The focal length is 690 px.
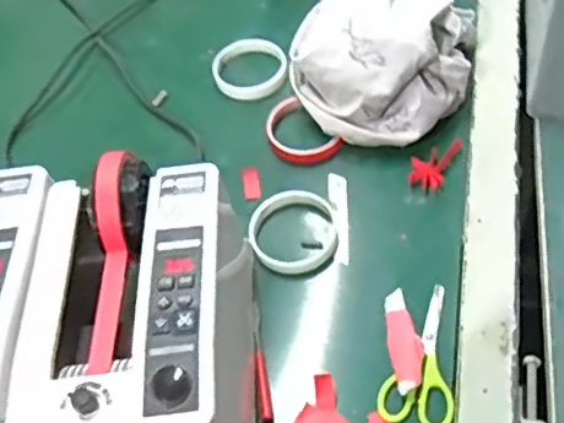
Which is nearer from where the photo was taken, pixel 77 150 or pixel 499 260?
pixel 499 260

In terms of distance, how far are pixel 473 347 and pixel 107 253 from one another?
11.99 inches

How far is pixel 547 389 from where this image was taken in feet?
1.848

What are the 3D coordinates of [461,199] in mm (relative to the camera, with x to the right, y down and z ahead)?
(175, -12, 663)

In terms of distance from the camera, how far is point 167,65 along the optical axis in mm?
839

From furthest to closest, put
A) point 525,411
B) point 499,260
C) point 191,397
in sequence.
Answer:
point 499,260, point 525,411, point 191,397

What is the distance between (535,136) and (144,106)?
0.431 m

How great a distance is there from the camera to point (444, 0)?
70.7cm

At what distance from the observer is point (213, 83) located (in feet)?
2.652

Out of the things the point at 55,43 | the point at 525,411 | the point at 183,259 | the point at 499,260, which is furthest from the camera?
the point at 55,43

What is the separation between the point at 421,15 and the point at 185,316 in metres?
0.402

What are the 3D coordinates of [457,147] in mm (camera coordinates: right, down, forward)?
(179, -65, 693)

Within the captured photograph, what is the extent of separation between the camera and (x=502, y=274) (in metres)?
0.604

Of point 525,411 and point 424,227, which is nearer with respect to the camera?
point 525,411

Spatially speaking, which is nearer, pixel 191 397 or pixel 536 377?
pixel 191 397

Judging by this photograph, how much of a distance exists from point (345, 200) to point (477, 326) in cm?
18.2

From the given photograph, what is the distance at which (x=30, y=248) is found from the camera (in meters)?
0.522

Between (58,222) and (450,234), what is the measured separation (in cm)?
34.4

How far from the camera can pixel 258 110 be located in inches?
30.42

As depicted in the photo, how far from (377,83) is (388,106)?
0.99 inches

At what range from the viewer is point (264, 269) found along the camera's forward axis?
0.659 metres

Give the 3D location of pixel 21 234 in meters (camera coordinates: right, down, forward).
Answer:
(-0.191, 0.017, 0.528)

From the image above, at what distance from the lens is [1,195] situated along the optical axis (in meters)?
0.556
